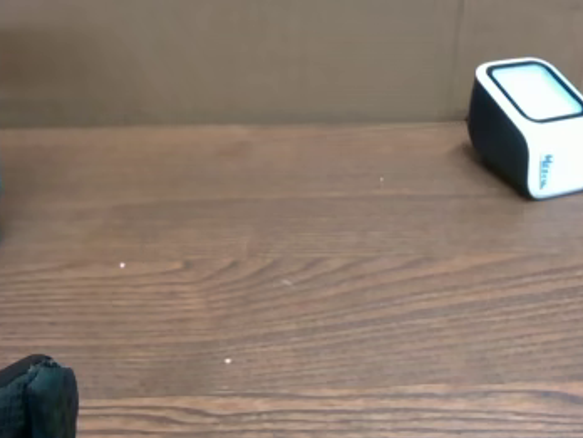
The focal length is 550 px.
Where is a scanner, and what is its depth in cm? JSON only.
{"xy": [540, 128], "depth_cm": 45.9}
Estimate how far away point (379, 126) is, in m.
0.621
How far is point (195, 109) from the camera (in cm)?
62.8
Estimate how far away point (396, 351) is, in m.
0.328
